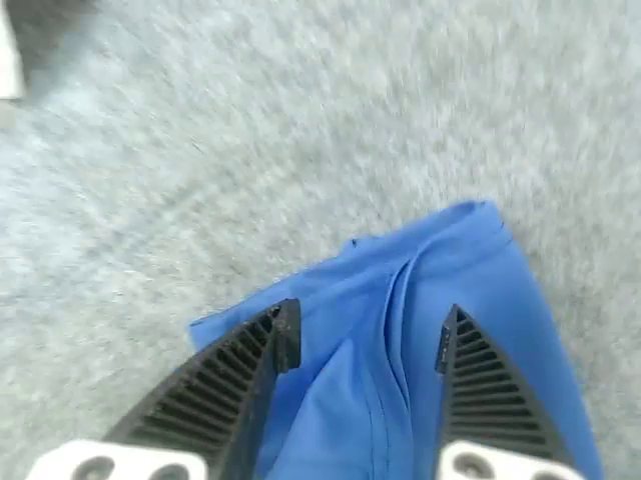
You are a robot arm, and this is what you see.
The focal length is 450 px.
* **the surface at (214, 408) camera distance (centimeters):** 8.8
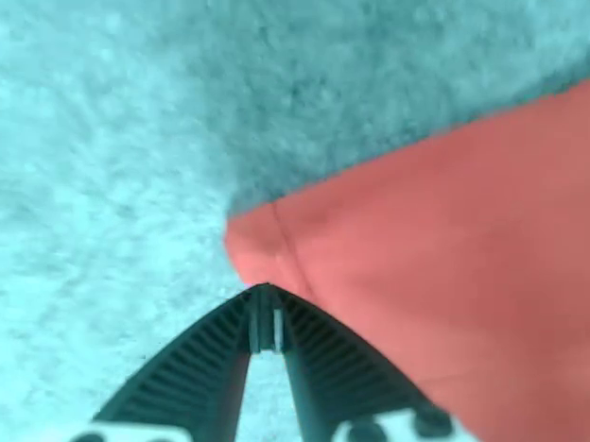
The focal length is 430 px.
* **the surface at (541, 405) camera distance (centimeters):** 17.6
